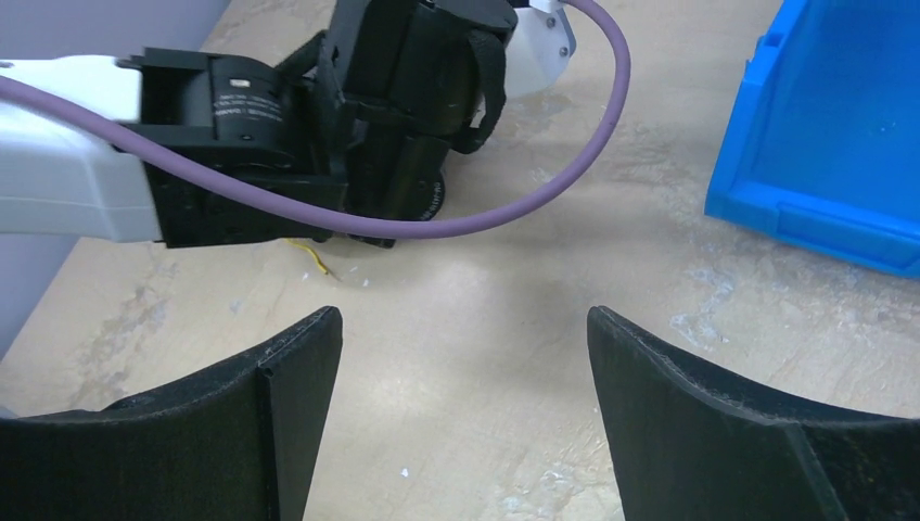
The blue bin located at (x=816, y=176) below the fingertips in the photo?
No.

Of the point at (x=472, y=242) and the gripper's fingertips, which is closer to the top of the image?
The point at (x=472, y=242) is nearer the top of the image than the gripper's fingertips.

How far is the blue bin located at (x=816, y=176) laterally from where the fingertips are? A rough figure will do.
I need to move sideways to line up with the blue bin located at (x=816, y=176), and the move is 24 cm right.

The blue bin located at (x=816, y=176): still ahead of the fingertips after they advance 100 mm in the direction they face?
yes

